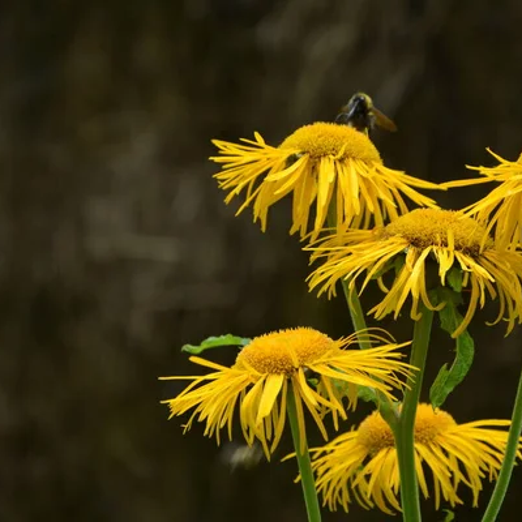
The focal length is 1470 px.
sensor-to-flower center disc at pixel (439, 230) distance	0.425 m
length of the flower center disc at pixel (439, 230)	0.030 m
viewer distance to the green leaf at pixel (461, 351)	0.442 m
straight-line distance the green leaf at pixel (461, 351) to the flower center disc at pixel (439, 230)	0.041 m
